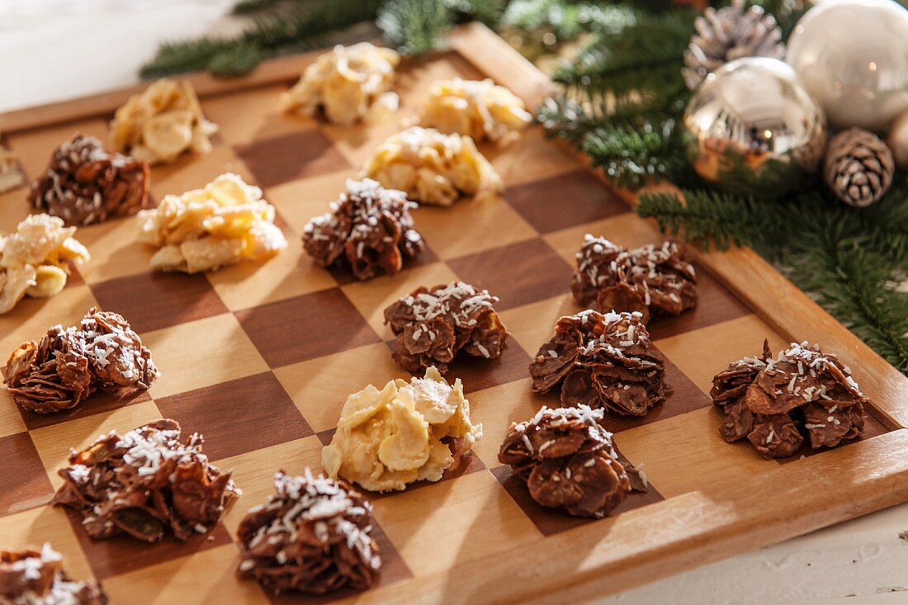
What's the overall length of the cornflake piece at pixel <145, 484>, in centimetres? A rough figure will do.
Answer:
6 cm
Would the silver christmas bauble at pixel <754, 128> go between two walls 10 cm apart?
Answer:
yes
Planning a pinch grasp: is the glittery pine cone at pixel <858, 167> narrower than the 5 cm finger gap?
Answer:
yes
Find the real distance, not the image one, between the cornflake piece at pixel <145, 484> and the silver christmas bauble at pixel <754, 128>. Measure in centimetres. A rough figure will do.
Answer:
29 cm
